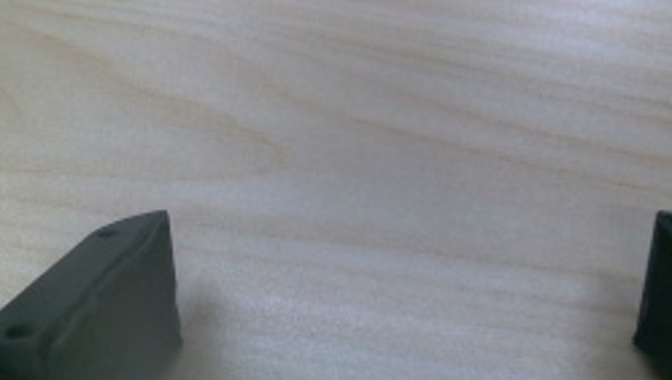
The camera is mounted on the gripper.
Tell me the distance from the camera to pixel <114, 219>.
=> 0.114 m
whats closer to the camera pixel <168, 243> or pixel <379, 157>
=> pixel <168, 243>
Pixel <282, 52> farther than pixel <395, 311> by?
=> 0.031 m
Is pixel <578, 208> at less than 0.045 m from the camera?
=> no
